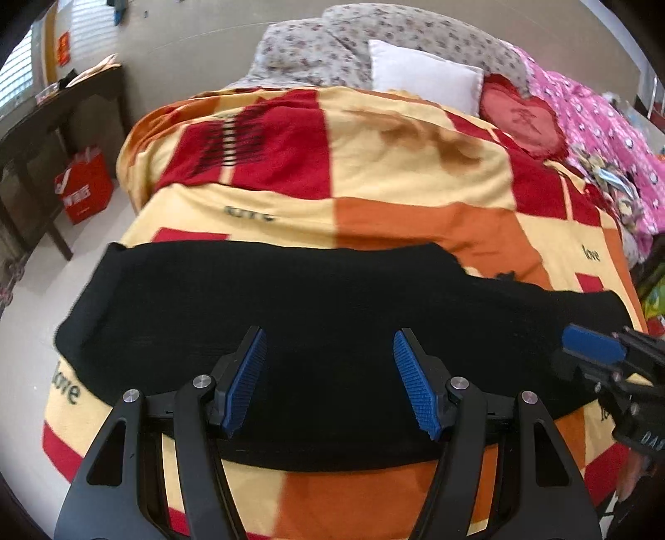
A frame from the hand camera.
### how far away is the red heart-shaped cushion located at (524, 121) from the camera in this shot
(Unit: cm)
58.3 cm

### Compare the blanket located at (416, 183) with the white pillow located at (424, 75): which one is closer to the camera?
the blanket

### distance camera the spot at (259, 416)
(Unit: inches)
4.6 in

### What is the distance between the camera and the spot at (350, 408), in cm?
12.3 cm

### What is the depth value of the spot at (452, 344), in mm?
142 mm

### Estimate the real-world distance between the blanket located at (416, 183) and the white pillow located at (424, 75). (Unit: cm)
61.6 cm

